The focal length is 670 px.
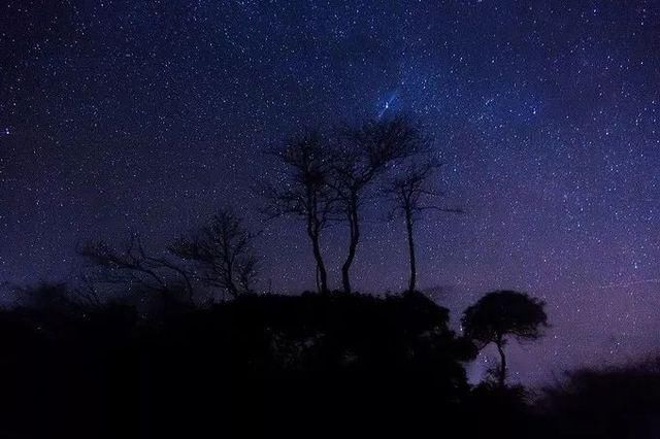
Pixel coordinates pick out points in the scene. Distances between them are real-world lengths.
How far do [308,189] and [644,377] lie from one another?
13837 millimetres

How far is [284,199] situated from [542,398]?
37.4 ft

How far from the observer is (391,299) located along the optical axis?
58.3 ft

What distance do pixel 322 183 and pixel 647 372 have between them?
13.9 metres

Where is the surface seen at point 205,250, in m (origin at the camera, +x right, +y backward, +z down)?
(-4.54, -24.66, 1.15)

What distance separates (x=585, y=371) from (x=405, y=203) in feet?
33.0

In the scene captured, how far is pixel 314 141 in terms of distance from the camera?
21.8 metres

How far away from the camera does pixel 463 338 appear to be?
17.7 metres

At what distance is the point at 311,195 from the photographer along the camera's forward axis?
21.7m

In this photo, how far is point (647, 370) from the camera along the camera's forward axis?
24734 millimetres

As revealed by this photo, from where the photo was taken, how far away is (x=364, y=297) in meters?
17.7

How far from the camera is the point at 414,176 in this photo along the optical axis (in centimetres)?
2245

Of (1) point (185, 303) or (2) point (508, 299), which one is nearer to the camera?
(1) point (185, 303)

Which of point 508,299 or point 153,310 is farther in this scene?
point 508,299

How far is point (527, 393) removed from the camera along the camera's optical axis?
772 inches

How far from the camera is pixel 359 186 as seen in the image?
21719 mm

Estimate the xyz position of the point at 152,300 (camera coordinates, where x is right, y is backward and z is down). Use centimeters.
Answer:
(-587, -2228, 267)

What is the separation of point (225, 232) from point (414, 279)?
7.90 metres

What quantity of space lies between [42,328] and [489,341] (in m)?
15.5

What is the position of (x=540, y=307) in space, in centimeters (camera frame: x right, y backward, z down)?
(806, -2580, 337)
